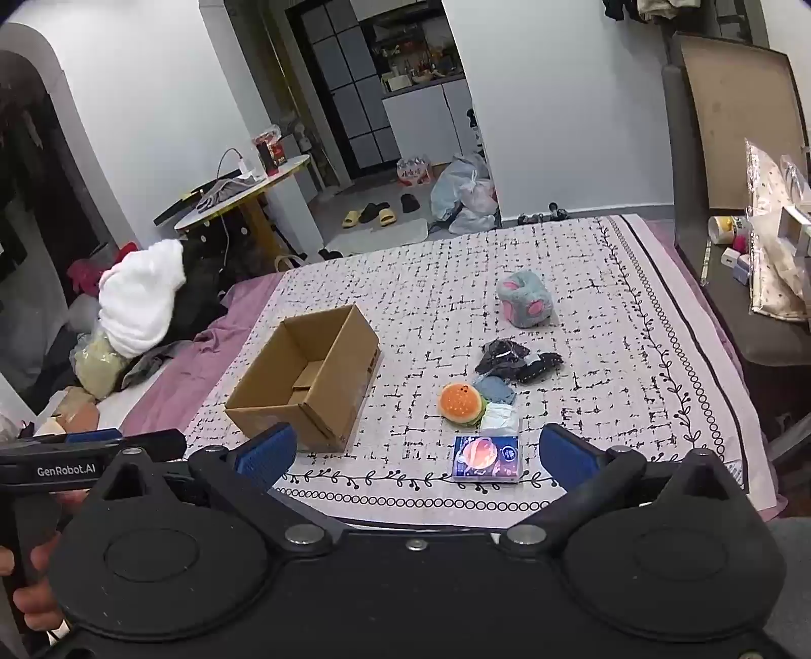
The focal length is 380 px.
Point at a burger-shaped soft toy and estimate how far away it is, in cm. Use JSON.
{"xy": [460, 403], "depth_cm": 43.6}
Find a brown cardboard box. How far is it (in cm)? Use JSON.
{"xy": [302, 353], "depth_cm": 63.1}
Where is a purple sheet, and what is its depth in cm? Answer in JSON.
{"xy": [173, 401], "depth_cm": 69.3}
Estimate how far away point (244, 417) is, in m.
0.446
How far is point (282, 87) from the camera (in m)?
2.783
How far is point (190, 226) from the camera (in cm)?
100.2
